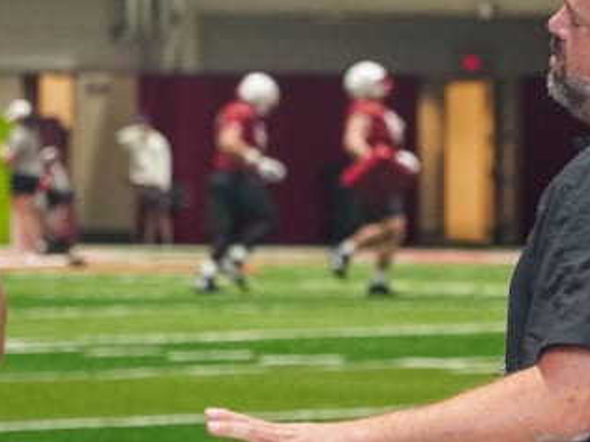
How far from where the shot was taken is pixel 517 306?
3993mm

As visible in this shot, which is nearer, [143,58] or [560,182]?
[560,182]

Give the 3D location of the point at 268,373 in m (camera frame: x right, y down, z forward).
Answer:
(-0.15, 0.89, 16.93)

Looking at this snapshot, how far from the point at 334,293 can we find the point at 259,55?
16.4 m

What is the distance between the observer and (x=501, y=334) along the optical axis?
20756 millimetres

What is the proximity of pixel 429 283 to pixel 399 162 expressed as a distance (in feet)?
6.70

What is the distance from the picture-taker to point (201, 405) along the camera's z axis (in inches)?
600

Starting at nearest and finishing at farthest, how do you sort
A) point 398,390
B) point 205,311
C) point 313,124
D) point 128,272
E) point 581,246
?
point 581,246 < point 398,390 < point 205,311 < point 128,272 < point 313,124

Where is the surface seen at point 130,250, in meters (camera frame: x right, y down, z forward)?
(-2.21, 0.39, 39.00)

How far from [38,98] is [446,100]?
20.4 ft

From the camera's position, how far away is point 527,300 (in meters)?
3.97

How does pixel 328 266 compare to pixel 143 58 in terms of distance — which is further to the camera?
pixel 143 58

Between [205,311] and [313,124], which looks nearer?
[205,311]

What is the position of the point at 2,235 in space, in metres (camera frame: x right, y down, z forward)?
(-3.89, 0.19, 38.67)

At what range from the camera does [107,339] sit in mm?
19813

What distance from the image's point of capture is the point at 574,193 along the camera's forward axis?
382cm

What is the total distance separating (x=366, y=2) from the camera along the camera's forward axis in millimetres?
40880

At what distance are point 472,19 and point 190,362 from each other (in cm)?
2580

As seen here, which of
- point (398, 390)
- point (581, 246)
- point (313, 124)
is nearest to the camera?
point (581, 246)

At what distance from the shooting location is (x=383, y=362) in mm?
17748

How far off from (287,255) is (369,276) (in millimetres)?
7343

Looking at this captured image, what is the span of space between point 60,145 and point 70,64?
1355mm

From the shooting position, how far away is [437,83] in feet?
143
